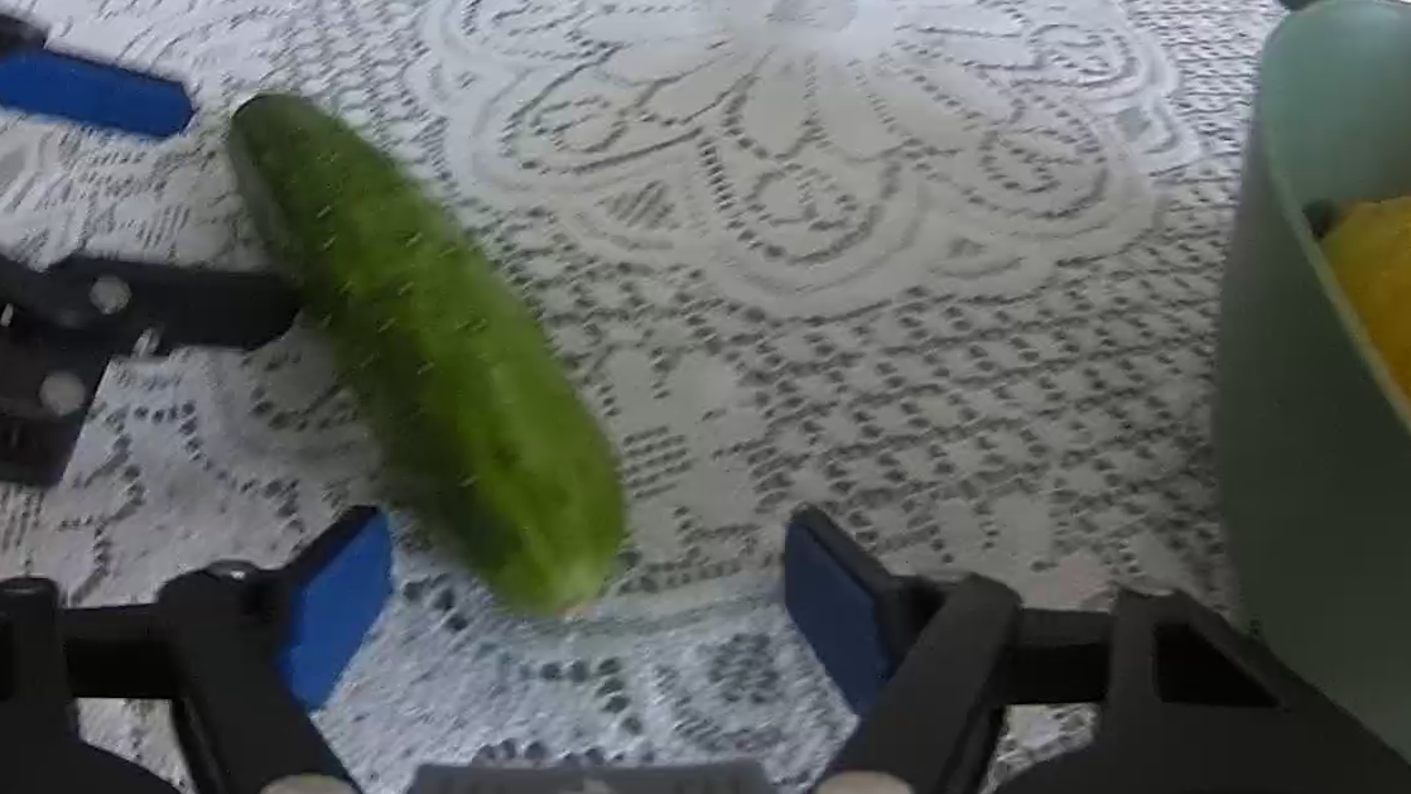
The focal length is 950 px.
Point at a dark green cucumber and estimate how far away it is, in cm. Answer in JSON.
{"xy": [494, 452], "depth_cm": 14.0}
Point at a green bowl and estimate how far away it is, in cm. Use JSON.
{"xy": [1377, 583], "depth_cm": 9.0}
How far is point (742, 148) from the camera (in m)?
0.252
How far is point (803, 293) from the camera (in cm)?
21.6
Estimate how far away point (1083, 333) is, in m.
0.201
